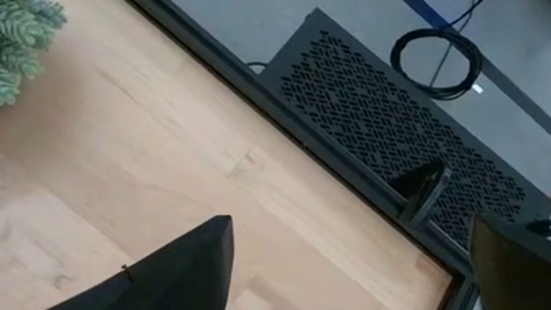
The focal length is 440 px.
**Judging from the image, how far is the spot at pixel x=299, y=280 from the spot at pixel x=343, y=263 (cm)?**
around 4.4 centimeters

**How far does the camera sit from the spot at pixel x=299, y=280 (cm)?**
around 38.1 centimeters

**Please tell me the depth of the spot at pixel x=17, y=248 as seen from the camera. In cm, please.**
around 33.5 centimeters

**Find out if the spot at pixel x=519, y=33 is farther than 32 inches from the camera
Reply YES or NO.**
YES

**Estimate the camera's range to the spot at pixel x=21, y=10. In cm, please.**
around 27.6 centimeters

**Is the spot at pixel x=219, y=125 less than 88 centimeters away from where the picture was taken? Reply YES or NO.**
YES

